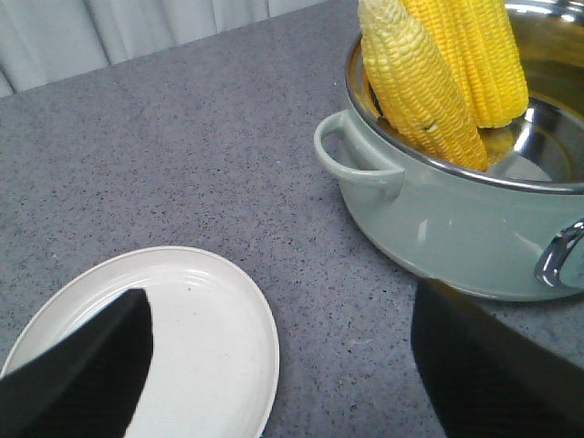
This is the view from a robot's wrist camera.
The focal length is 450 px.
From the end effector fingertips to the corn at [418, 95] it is 19.7 cm.
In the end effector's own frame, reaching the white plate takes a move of 4.7 cm left, 16.9 cm down and 15.4 cm forward.
